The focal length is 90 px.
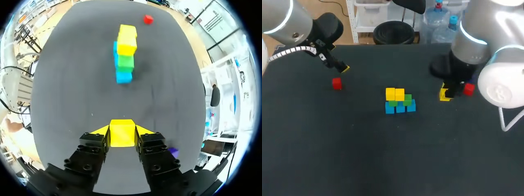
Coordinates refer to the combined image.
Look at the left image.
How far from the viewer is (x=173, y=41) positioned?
0.889 feet

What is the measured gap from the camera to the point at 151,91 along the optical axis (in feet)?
0.709

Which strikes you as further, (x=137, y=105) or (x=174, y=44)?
(x=174, y=44)

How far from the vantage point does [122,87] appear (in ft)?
0.670

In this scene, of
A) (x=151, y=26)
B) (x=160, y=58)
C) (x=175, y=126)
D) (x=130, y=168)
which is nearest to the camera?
(x=130, y=168)

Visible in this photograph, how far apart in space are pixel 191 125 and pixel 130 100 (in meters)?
0.248

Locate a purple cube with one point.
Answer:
(173,152)

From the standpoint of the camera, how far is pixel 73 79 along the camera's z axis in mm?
185

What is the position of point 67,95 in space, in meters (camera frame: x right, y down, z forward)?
(-0.142, 0.000, 0.177)

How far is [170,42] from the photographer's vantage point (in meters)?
0.265

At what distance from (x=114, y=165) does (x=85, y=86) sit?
0.220 meters

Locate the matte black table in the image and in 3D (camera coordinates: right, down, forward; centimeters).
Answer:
(73, 81), at (-12.7, -3.4, 18.5)

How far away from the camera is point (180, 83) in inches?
9.43

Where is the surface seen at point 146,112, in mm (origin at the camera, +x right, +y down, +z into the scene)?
(51, 44, 206)

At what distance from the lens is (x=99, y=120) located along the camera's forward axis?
18.4 centimetres

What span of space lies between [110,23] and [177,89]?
33.1 centimetres

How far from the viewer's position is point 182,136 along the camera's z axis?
217mm

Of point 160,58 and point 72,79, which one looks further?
point 160,58

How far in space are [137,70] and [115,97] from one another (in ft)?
0.300
